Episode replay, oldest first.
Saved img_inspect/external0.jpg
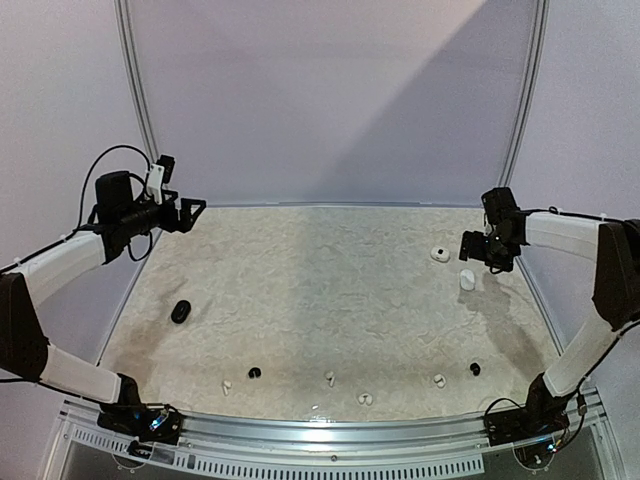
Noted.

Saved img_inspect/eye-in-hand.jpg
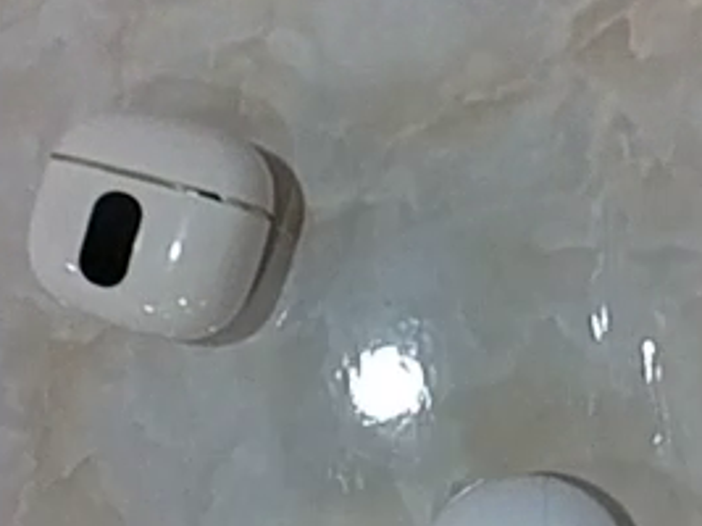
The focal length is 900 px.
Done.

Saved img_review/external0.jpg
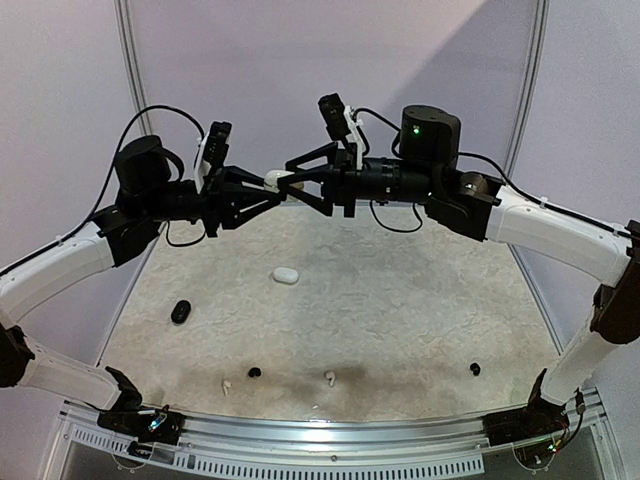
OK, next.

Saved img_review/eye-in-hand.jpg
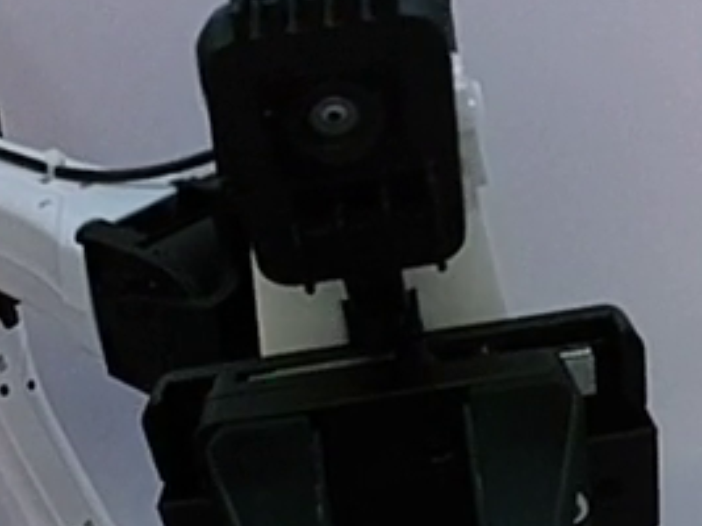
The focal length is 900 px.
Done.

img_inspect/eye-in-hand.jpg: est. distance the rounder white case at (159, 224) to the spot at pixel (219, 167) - 1.6 cm
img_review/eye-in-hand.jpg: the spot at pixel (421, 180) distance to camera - 13.6 cm
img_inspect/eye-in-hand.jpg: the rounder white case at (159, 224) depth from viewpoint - 17.4 cm
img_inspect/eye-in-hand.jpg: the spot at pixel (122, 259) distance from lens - 17.5 cm
